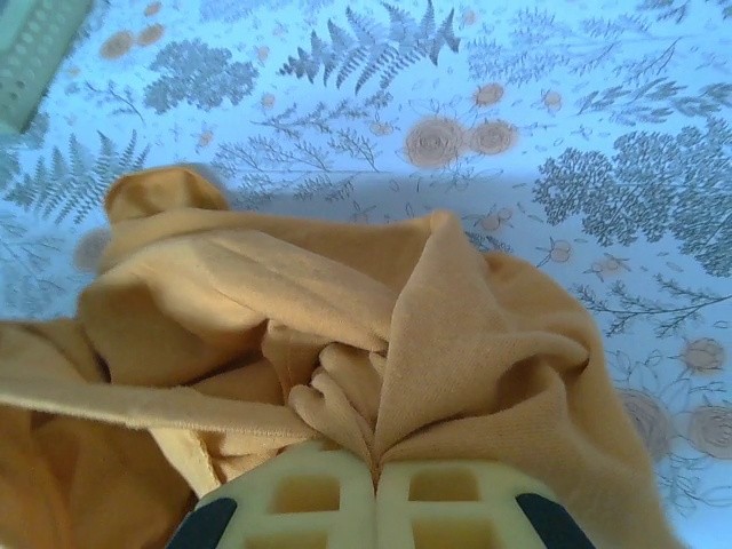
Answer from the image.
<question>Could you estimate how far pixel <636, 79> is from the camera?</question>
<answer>I'd estimate 12.1 inches.</answer>
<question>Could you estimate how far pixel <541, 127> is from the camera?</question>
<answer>I'd estimate 12.2 inches.</answer>
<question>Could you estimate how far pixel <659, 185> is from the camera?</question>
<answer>I'd estimate 10.9 inches.</answer>
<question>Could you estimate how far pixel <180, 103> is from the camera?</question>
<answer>I'd estimate 16.0 inches.</answer>
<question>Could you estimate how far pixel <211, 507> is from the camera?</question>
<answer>I'd estimate 2.4 inches.</answer>
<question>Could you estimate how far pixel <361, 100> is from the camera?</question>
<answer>I'd estimate 14.1 inches.</answer>
